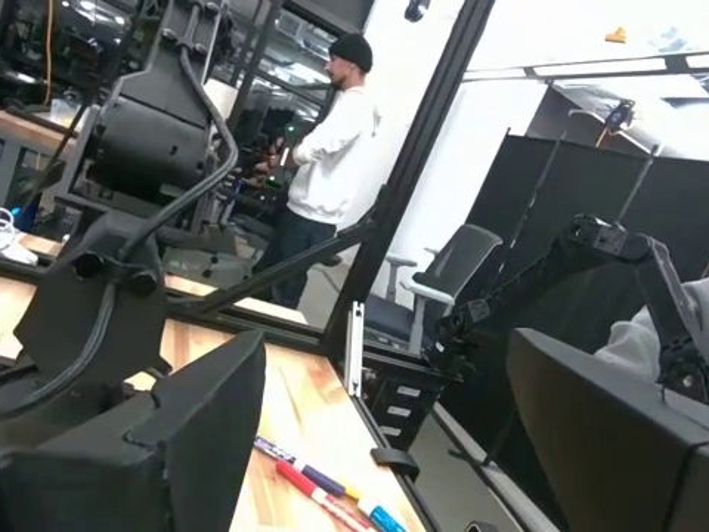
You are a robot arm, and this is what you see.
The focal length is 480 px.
What depth does the camera see pixel column 201, row 383 at?
a. 0.08 m
b. 0.16 m
Answer: a
What depth does the camera see pixel column 684, row 197 at?
a. 1.95 m
b. 0.67 m
c. 1.14 m
d. 0.39 m
Answer: a
What depth does the camera see pixel column 606, row 113 at?
a. 1.72 m
b. 2.57 m
c. 3.84 m
d. 1.15 m
Answer: c
What depth does the camera see pixel column 629, row 133 at?
a. 2.32 m
b. 3.73 m
c. 6.01 m
Answer: b
What depth does the camera see pixel column 504, row 460 at?
a. 0.79 m
b. 2.33 m
c. 4.01 m
d. 1.36 m
Answer: b
What depth does the camera see pixel column 104, row 220 at?
a. 0.24 m
b. 0.13 m
c. 0.07 m
Answer: a
Guess how far pixel column 105, row 262 is from the lens.
a. 0.22 m
b. 0.39 m
c. 0.07 m
d. 0.13 m
Answer: a
Pixel column 201, row 383 to pixel column 105, row 262, how far?
a. 0.18 m
b. 0.11 m
Answer: a
